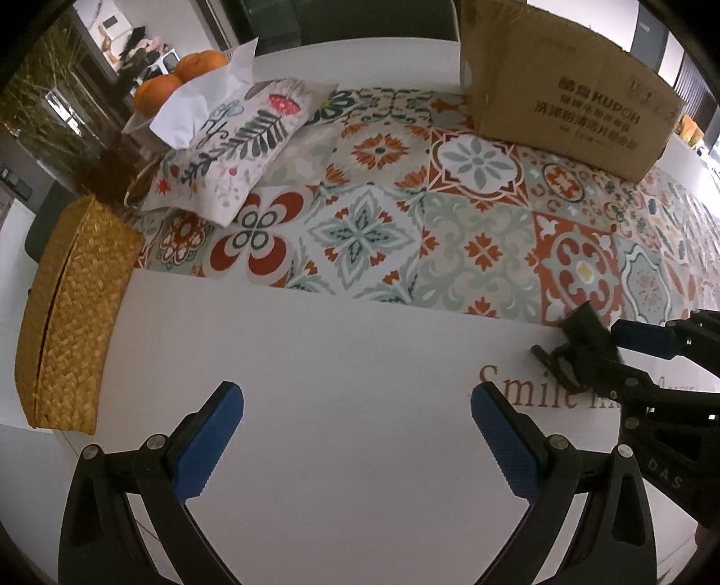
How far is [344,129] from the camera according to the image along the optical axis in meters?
0.252

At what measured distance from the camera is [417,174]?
21.5 centimetres

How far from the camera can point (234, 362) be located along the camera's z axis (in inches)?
7.32

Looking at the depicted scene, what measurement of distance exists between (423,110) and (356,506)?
371 mm

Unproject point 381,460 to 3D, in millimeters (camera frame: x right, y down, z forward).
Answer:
(15, 95, 151)

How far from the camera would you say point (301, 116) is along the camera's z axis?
23.8 cm

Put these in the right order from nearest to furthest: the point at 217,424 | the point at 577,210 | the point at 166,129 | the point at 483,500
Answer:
1. the point at 217,424
2. the point at 483,500
3. the point at 166,129
4. the point at 577,210

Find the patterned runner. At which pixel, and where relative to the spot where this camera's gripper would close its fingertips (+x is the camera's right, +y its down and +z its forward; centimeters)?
(450, 225), offset (7.1, -9.5, 6.4)

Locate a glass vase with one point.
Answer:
(54, 113)

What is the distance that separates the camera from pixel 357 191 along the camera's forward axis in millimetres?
215

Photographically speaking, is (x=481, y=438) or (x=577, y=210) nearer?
(x=481, y=438)

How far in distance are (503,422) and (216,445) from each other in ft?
0.332

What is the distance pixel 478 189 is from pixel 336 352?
174mm

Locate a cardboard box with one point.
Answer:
(563, 90)

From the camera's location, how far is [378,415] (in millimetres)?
160

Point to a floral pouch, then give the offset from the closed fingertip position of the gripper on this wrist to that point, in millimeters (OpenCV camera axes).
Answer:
(234,149), offset (-107, -172, 66)

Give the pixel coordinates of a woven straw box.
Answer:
[68,315]

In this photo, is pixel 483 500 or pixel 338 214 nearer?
pixel 483 500

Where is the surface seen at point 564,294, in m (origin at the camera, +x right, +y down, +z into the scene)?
(0.154, -0.009, 0.163)

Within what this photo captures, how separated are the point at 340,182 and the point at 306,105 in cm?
12.0

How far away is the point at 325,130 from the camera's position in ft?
0.840

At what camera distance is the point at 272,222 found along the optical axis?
0.221 m
